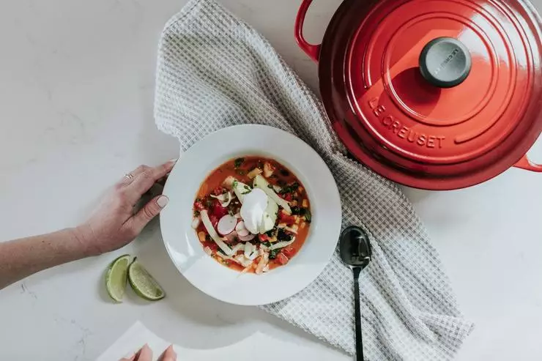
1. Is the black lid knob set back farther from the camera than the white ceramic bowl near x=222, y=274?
no
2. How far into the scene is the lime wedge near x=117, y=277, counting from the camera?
I'd say 1084 millimetres.
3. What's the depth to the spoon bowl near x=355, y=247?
Looks like 1045 millimetres.
